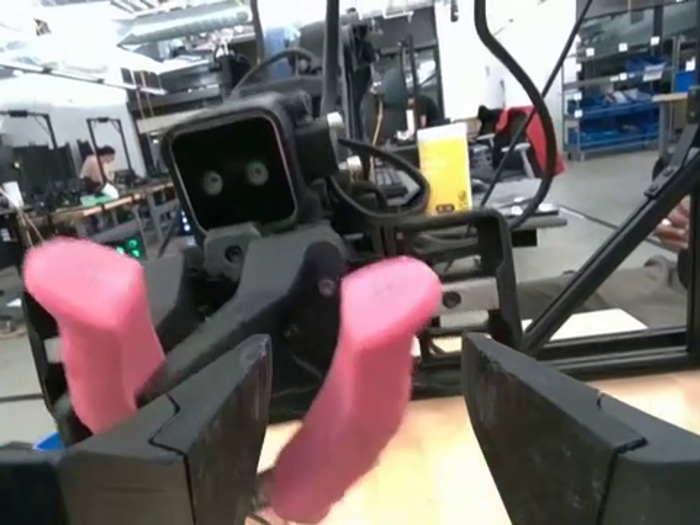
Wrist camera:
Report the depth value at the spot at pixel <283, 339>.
about 0.132 m
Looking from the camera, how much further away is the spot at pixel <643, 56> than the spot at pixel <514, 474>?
about 5.289 m
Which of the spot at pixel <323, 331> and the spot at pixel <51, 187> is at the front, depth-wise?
the spot at pixel <323, 331>
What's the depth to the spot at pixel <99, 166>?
about 4.755 m
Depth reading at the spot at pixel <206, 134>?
about 0.166 m
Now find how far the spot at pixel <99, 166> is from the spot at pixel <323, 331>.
about 5.401 m
